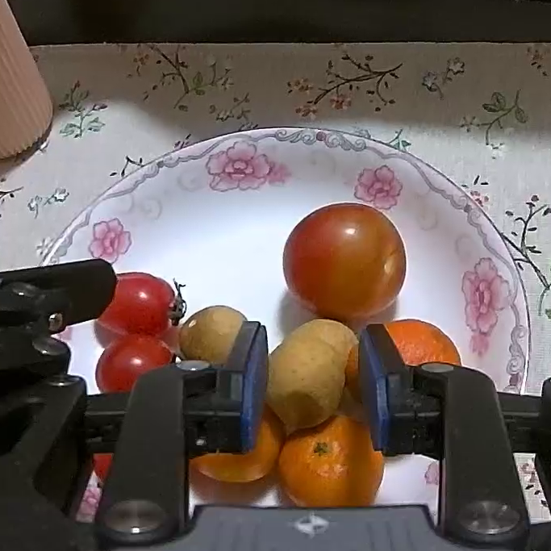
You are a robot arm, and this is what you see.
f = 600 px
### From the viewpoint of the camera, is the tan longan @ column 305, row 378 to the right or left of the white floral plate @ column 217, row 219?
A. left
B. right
B. right

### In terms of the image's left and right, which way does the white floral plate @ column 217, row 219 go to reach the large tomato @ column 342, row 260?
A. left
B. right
B. right

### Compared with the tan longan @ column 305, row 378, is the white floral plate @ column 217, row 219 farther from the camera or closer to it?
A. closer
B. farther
B. farther

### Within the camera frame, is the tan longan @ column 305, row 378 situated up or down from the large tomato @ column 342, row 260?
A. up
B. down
B. down

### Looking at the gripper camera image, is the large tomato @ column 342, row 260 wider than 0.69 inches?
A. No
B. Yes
B. Yes

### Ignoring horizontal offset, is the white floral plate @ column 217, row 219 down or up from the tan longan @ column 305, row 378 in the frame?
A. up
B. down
A. up

